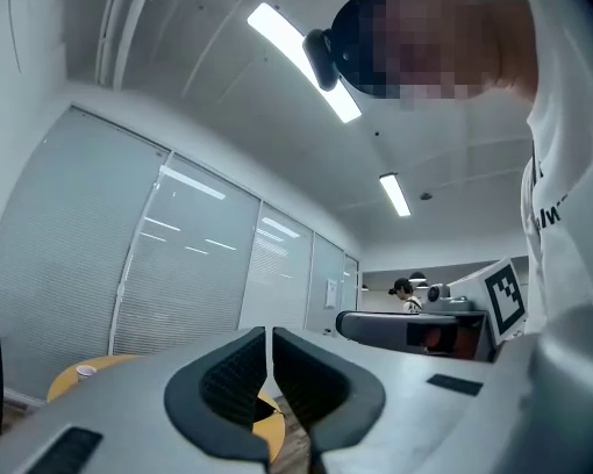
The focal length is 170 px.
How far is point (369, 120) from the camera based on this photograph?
7.506ft

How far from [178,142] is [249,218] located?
43.11 inches

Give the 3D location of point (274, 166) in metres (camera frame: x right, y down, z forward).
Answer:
(-0.293, -1.021, 2.431)

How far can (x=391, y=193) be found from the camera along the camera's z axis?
8.372ft

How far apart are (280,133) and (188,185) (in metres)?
1.677

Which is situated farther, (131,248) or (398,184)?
(398,184)

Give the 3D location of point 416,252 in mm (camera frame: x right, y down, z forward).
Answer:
(2890, 351, 3881)

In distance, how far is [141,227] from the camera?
1.042m

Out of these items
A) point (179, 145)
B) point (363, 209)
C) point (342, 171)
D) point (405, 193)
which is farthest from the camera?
point (363, 209)

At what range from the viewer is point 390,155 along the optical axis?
2815 millimetres

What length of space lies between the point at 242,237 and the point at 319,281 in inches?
61.88

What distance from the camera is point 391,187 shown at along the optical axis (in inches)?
95.16

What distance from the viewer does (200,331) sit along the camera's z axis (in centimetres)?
127.7

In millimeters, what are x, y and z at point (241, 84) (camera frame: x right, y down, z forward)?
(-618, -1929, 1726)

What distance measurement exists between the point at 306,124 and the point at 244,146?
3.209 ft

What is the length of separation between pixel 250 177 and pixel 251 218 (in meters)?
0.540

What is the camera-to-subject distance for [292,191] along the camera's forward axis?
2.661 metres

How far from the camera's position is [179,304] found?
1189mm

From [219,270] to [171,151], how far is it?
1.223 m

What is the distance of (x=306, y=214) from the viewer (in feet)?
9.358

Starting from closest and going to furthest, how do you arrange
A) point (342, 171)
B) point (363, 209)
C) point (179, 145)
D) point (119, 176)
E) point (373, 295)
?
point (119, 176) < point (179, 145) < point (342, 171) < point (363, 209) < point (373, 295)

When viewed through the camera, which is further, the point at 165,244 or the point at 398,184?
the point at 398,184

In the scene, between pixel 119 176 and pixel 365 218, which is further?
pixel 365 218
